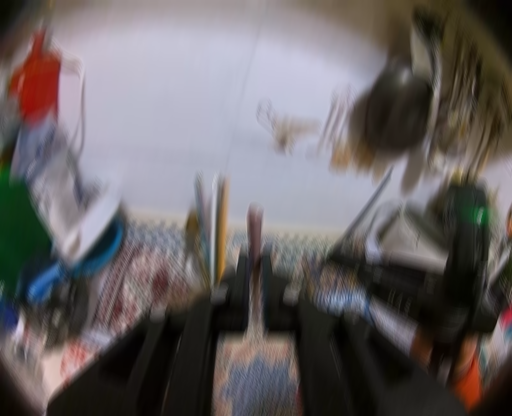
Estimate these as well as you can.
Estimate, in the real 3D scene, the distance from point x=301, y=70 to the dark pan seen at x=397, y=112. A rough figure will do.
8 inches.

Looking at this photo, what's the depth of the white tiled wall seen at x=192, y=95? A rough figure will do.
11 inches.

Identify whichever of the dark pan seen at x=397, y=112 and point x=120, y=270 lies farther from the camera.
Point x=120, y=270.

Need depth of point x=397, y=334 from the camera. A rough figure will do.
13 inches.

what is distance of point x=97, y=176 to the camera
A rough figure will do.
13 inches.

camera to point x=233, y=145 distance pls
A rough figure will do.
14 inches.

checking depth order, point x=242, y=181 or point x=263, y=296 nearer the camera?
Point x=263, y=296.

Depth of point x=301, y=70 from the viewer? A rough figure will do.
11 inches.

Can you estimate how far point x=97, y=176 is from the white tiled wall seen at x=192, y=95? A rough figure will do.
11 inches.

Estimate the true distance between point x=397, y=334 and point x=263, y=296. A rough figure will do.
20 inches.

